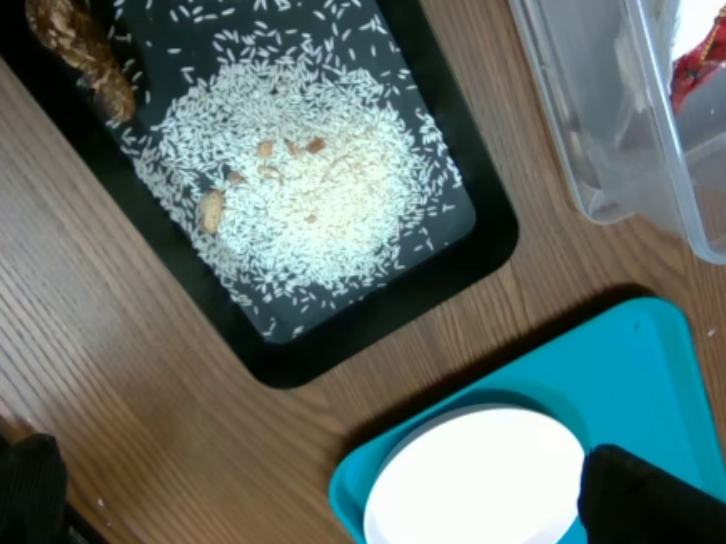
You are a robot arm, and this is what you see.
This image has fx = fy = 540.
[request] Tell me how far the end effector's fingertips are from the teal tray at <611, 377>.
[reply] About 410 millimeters.
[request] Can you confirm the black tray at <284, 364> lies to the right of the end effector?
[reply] No.
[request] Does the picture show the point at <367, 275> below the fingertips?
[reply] No.
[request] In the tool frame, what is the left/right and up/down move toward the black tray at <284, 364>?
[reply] Left by 28 millimeters, down by 143 millimeters.
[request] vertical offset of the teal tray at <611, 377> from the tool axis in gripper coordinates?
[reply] Down by 193 millimeters.
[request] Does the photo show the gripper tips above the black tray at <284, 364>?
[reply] No.
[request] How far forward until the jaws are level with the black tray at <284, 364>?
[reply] About 230 millimeters.
